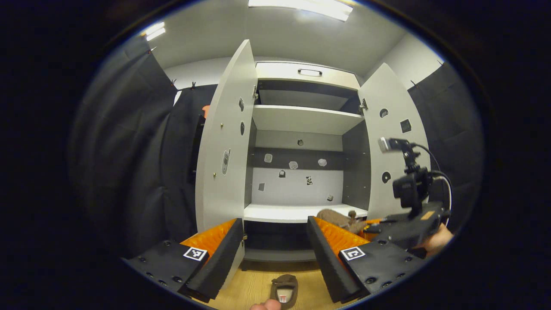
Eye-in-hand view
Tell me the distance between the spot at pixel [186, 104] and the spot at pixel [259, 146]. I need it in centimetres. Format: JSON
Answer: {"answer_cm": 78.1}
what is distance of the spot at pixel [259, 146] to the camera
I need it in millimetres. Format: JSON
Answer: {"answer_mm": 723}
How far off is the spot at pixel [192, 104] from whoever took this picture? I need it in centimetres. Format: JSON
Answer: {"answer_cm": 90.3}
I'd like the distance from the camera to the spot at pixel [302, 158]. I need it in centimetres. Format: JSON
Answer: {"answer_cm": 71.3}
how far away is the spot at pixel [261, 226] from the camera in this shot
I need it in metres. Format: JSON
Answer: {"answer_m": 0.627}
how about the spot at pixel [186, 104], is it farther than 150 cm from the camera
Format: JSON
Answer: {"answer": false}
